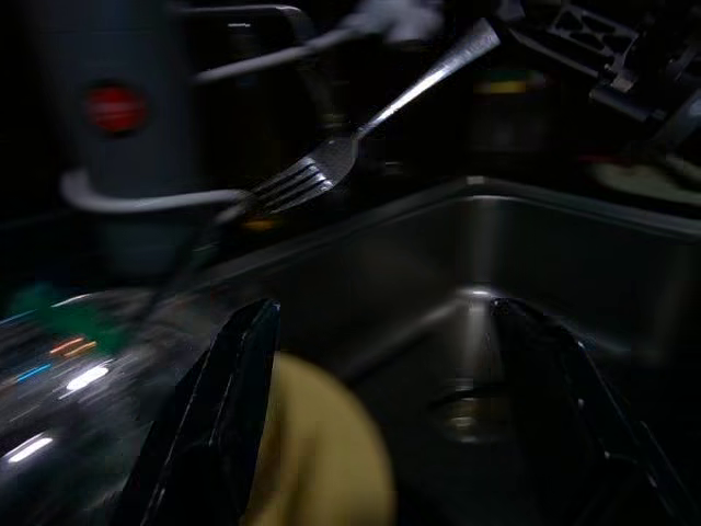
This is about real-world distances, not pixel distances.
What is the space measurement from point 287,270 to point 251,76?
0.210 m

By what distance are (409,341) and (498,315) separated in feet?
1.841

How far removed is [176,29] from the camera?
372 millimetres

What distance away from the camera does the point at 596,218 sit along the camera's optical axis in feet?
1.981

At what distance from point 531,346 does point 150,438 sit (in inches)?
2.77

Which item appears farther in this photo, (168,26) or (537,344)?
(168,26)

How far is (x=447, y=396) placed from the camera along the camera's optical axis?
577 millimetres

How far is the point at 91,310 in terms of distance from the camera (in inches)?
10.12

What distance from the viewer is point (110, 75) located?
0.355 metres

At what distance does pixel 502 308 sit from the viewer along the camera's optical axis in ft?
0.361

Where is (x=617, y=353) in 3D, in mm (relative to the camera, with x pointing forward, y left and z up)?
(598, -356, -125)

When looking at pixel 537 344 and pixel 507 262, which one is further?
pixel 507 262

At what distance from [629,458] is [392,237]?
560 mm

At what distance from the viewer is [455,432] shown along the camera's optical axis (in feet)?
1.731

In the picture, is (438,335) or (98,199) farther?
(438,335)

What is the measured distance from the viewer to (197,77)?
0.411m

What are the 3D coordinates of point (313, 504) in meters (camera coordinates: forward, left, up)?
(0.206, 0.018, -0.113)
